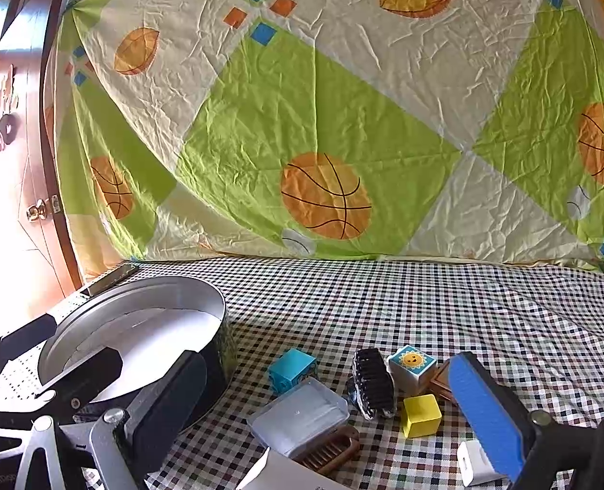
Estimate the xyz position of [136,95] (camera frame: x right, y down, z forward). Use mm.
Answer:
(-359, -325, 500)

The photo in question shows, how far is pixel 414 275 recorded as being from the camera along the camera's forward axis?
47.4cm

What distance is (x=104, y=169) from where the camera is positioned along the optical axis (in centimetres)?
58.2

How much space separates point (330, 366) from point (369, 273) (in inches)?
9.06

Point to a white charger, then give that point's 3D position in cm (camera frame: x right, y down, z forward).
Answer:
(474, 463), at (12.3, 15.8, 14.2)

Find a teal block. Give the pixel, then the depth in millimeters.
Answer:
[292,370], 261 millimeters

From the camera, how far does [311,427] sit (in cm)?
20.6

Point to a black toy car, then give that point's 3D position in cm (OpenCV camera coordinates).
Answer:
[374,384], at (5.9, 11.6, 22.1)

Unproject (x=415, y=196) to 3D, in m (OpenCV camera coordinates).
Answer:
(0.187, -0.083, 0.458)

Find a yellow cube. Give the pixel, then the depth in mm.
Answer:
(422, 415), 195 mm

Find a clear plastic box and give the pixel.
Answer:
(299,413)

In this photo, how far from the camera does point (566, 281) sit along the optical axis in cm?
34.8

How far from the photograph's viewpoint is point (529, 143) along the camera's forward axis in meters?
0.365

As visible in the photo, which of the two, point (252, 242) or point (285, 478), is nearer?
point (285, 478)

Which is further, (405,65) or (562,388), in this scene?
(405,65)

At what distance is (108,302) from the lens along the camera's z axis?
388mm

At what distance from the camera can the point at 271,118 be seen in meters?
0.466

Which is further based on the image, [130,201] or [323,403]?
[130,201]

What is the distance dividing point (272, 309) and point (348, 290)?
0.122 m

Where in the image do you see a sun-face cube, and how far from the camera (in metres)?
(412,367), 0.242 metres

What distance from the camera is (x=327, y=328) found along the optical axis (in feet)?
1.212

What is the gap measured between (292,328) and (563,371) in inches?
13.79

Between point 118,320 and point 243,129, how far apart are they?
0.381 metres
